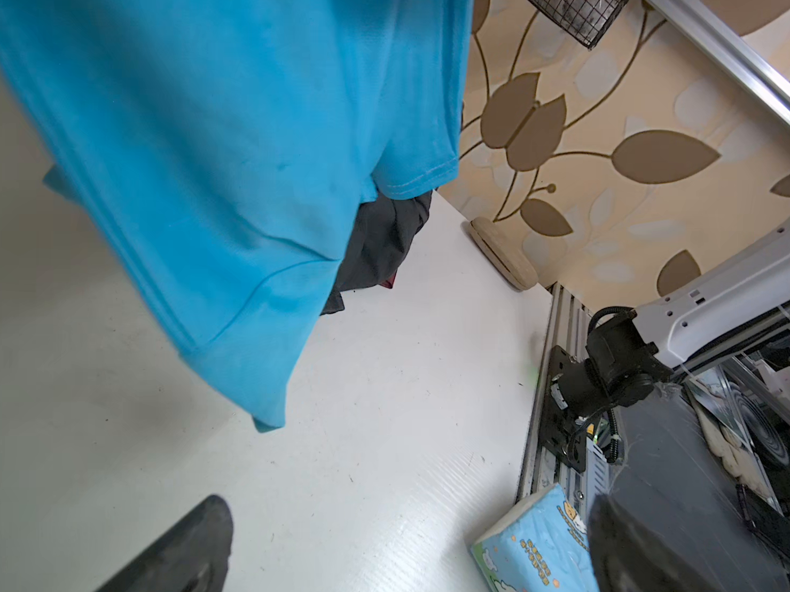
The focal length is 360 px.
With respect to the fingers, the blue tissue pack @ x=537, y=559 is located on the right.
Looking down the gripper's axis, the fingertips are behind the blue tissue pack @ x=537, y=559 by 10.8 cm.
